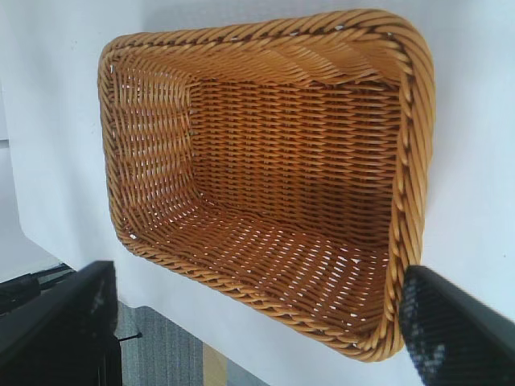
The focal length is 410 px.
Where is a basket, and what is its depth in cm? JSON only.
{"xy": [267, 145], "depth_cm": 34.4}
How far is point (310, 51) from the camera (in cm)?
23.5
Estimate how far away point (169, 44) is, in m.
0.285
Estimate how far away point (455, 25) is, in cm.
24.6
